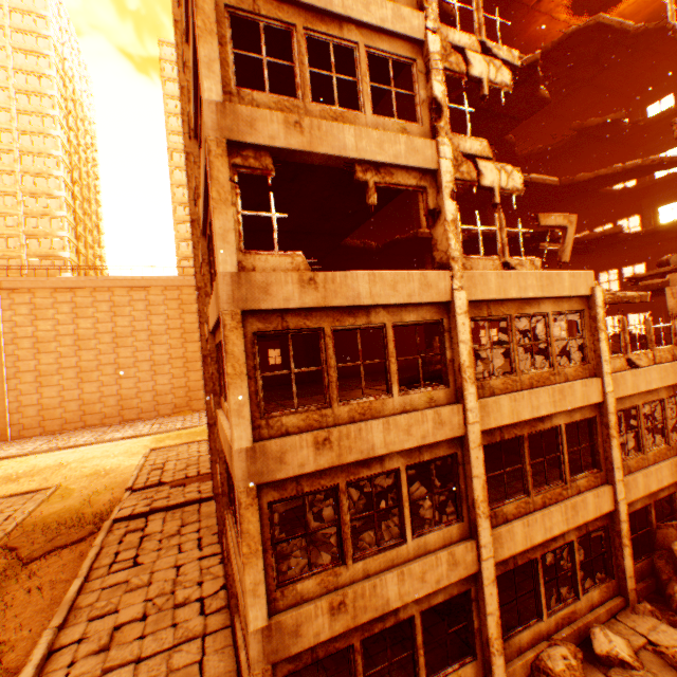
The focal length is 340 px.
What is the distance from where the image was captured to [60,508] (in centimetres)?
2128

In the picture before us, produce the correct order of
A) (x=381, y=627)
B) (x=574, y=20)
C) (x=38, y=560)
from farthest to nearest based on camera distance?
(x=574, y=20) → (x=38, y=560) → (x=381, y=627)

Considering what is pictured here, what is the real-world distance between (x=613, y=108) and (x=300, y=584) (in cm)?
2962

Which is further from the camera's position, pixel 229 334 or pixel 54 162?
pixel 54 162

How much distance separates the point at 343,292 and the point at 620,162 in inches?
982

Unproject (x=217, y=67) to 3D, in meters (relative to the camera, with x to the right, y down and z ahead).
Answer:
(-2.13, -4.76, 5.94)

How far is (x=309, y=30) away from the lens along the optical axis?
22.4ft

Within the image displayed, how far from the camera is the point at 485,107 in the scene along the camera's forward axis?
15.3m

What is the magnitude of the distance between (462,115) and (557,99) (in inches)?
349

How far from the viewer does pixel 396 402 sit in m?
7.08

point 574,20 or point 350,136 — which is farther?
point 574,20

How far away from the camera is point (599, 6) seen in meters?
17.4

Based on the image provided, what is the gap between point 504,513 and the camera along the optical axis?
8039mm

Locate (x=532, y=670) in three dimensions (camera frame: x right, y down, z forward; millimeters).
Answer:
(4523, 7727, 7887)

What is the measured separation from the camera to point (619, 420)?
15.6 metres

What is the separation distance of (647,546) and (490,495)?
18.5ft

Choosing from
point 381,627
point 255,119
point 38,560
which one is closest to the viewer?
point 255,119

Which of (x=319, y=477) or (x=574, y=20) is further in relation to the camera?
(x=574, y=20)

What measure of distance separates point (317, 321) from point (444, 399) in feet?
11.2

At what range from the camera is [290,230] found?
449 inches

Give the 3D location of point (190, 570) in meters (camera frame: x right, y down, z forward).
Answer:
(-5.61, 8.83, 12.88)

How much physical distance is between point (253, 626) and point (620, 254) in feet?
86.4

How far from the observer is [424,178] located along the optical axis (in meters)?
7.73
